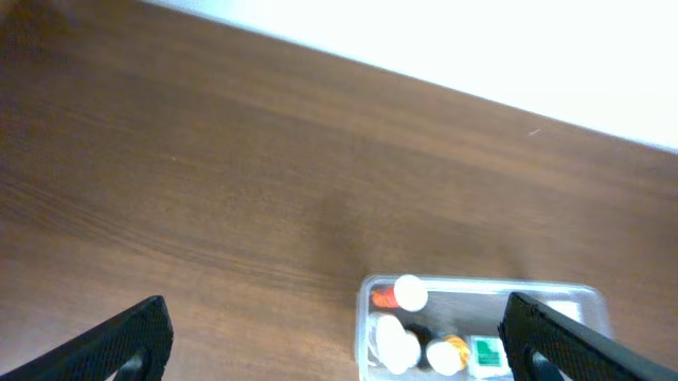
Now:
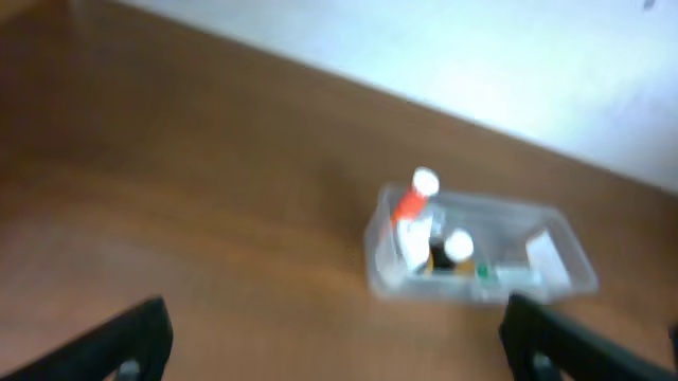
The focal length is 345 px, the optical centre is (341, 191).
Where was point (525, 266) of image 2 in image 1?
hidden
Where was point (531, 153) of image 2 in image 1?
[595, 155]
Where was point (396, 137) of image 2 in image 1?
[412, 154]
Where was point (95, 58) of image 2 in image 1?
[76, 95]
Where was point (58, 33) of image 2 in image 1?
[36, 65]
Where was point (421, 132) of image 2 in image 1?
[446, 143]
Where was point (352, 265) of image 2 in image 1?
[337, 333]
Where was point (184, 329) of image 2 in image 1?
out of view
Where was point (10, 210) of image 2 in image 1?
[20, 296]
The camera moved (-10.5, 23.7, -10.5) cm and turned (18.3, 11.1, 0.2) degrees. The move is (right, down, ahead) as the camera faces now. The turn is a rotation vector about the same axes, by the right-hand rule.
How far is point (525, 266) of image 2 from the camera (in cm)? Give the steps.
In image 1: hidden, so can't triangulate
Depth ≈ 59.2 cm
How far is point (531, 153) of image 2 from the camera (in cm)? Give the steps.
In image 1: (595, 155)
Lens distortion: small
With the camera's turn undone = (595, 155) rotated by (-18.3, -11.1, -0.2) degrees = (507, 264)
Disparity in y = 264 - 153 = 111 px
Pixels from centre = 264 - 191 = 73 px
Depth = (focal length × move down - pixels from centre × move ahead) / disparity = (345 × 23.7 - 73 × (-10.5)) / 111 = (8176.5 - (-766.5)) / 111 = 8943 / 111 = 80.6 cm
